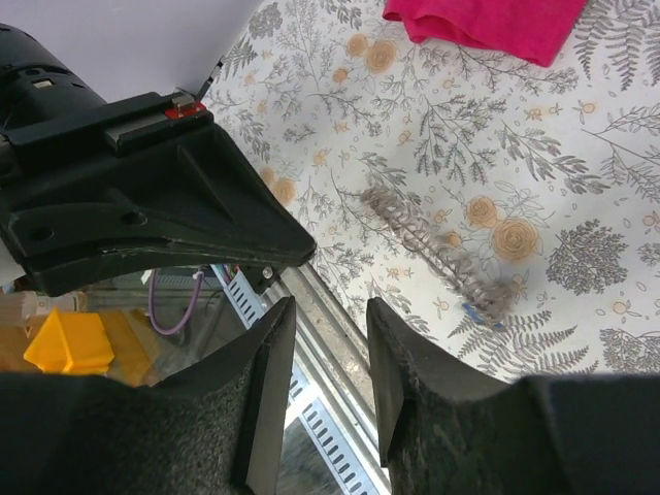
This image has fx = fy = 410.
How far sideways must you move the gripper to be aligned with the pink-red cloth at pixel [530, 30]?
Right by 177 millimeters.

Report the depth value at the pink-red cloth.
~360 millimeters.

